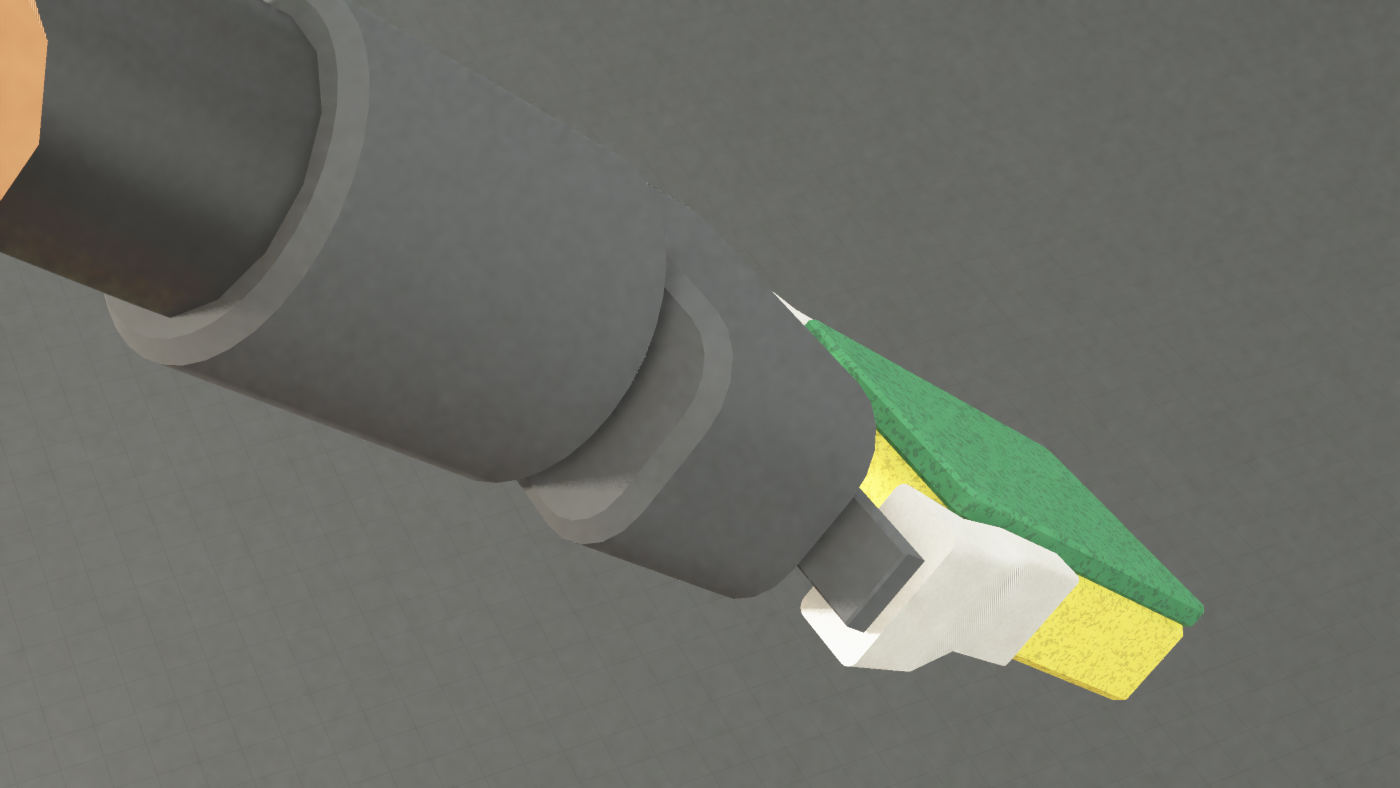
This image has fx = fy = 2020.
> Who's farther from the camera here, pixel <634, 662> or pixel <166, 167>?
Pixel <634, 662>
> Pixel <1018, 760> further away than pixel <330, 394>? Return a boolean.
True
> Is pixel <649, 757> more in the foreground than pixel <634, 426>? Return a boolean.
False
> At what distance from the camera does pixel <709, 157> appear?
Approximately 113.8 cm
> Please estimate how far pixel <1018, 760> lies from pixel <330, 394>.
Approximately 59.0 cm
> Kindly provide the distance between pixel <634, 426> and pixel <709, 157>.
Approximately 83.3 cm
